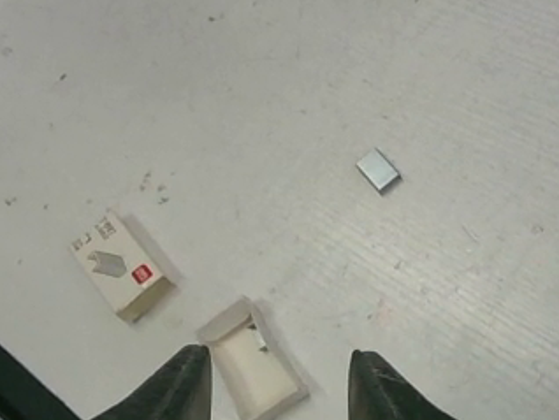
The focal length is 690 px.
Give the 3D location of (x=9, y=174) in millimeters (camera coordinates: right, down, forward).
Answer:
(-158, -20, 410)

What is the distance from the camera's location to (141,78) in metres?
0.399

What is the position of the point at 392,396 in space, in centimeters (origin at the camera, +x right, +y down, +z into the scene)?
(1.8, 3.0, 10.8)

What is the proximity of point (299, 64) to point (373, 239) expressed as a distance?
106 millimetres

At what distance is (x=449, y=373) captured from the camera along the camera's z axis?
28.6 cm

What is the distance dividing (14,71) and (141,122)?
106mm

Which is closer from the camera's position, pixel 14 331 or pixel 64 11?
pixel 14 331

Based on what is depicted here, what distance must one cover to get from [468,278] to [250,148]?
129 millimetres

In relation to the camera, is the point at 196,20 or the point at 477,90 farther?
the point at 196,20

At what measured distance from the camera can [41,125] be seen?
1.357 feet

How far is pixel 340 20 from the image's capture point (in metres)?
0.367

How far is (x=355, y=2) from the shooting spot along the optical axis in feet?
1.204

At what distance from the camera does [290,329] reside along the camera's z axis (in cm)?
31.7

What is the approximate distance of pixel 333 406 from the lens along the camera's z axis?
297 mm

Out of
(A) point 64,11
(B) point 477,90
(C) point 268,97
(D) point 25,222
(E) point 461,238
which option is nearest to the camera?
(E) point 461,238

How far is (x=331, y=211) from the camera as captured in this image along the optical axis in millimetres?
330

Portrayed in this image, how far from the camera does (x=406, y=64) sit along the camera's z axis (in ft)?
1.130

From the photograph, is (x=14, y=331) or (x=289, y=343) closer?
(x=289, y=343)

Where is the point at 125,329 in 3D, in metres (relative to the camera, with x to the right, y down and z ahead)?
(-0.078, 0.061, 0.347)

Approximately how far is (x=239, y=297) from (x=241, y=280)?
0.41 inches

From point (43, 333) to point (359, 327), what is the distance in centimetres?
17.1

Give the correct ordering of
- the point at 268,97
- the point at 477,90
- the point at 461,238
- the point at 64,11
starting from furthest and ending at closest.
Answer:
the point at 64,11 > the point at 268,97 > the point at 477,90 > the point at 461,238
